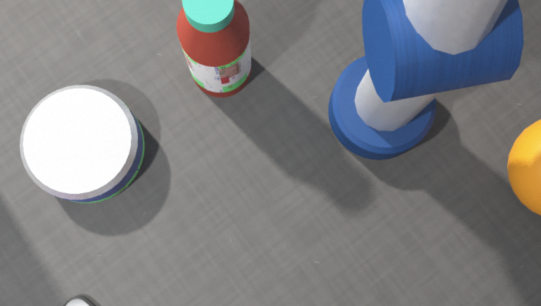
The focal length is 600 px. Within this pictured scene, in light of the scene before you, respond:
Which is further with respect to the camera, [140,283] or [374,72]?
[140,283]

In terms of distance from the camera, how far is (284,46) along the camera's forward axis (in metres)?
0.486

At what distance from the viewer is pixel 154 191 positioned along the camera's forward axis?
46.3 centimetres

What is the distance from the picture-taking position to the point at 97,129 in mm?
435

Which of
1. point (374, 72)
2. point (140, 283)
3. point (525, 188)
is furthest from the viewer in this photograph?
point (140, 283)

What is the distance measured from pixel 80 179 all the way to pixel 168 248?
8.3 cm

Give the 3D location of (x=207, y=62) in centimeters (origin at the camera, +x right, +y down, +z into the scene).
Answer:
(-4.1, -5.9, 39.4)

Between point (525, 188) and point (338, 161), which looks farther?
point (338, 161)

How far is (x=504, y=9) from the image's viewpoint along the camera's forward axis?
0.287m

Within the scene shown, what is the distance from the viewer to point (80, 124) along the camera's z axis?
436mm

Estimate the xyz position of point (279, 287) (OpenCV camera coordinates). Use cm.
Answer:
(0.6, 10.1, 45.3)

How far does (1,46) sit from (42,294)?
198 millimetres

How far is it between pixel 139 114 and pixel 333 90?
0.502ft

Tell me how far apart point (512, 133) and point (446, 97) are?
0.059 meters

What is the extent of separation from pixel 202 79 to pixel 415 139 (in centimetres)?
16.0

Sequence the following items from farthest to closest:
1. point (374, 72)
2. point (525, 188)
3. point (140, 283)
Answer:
point (140, 283)
point (525, 188)
point (374, 72)

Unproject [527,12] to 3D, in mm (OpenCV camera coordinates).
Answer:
(210, -115, 494)

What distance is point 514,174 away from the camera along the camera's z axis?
432 millimetres

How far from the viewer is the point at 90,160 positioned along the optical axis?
0.431m

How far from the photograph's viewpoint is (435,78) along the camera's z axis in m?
0.296

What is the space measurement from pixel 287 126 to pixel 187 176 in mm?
87

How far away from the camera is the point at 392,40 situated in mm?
284
